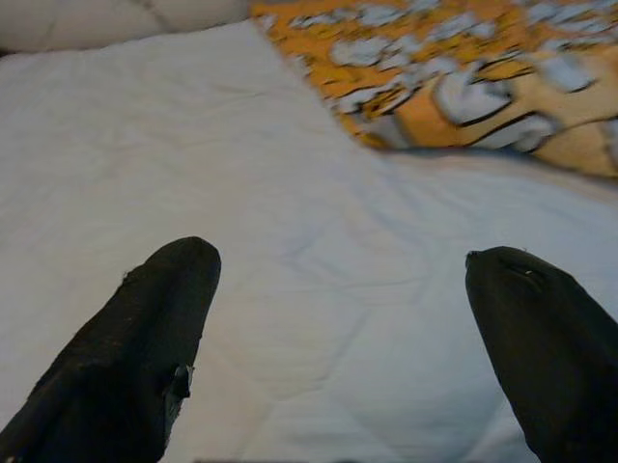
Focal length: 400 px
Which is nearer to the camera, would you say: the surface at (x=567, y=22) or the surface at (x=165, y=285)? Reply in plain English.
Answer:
The closer one is the surface at (x=165, y=285).
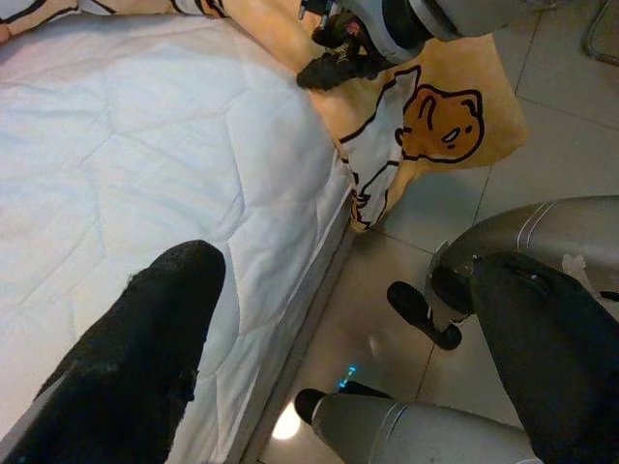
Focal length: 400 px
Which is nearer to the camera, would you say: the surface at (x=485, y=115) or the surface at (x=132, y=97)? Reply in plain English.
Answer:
The closer one is the surface at (x=132, y=97).
